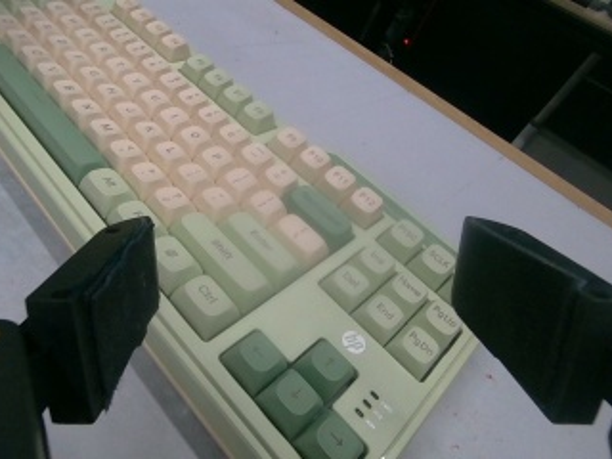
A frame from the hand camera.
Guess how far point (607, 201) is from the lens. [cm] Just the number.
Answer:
147.1
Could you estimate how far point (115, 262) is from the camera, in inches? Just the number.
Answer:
3.0
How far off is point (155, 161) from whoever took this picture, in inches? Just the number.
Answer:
7.9
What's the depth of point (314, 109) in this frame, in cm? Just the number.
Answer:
35.5
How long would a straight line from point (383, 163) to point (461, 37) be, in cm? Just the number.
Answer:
167.3
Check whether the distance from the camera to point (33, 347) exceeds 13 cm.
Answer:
No.
